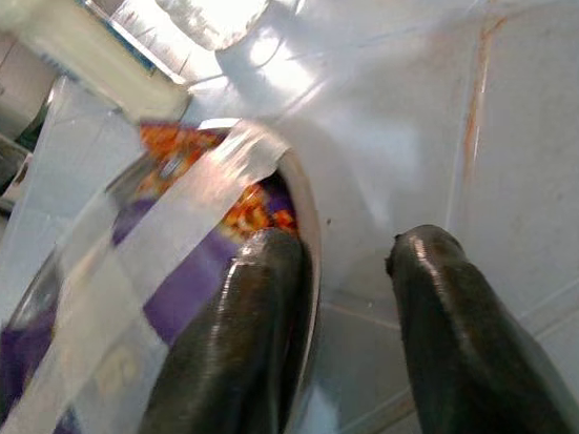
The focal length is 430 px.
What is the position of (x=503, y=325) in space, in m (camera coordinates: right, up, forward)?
(0.034, -0.017, 0.066)

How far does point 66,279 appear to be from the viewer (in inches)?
6.41

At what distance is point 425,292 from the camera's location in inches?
3.08

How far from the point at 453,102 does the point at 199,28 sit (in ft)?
0.570

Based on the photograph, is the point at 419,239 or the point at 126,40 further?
the point at 126,40

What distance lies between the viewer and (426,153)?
0.398ft

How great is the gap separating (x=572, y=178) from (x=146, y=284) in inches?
4.47

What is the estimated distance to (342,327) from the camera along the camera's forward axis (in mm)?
104

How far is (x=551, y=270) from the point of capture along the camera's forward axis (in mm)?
85

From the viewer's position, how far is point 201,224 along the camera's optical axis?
0.123 meters

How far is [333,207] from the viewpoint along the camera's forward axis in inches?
5.18

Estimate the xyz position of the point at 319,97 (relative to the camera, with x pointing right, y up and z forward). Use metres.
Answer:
(0.012, 0.048, 0.171)

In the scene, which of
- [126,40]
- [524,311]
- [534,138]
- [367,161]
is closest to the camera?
[524,311]

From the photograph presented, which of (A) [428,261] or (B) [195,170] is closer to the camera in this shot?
(A) [428,261]

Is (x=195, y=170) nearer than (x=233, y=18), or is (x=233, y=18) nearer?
(x=195, y=170)

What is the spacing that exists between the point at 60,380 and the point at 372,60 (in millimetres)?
152

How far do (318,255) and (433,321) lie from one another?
0.038 metres

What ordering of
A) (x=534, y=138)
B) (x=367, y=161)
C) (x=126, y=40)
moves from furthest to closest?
(x=126, y=40)
(x=367, y=161)
(x=534, y=138)

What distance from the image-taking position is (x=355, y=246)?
117 mm

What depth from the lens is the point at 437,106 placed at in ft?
0.421

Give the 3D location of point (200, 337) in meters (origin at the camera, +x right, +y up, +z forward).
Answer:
(-0.013, -0.018, 0.064)

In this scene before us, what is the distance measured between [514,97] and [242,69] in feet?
0.499

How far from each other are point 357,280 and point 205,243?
43 mm
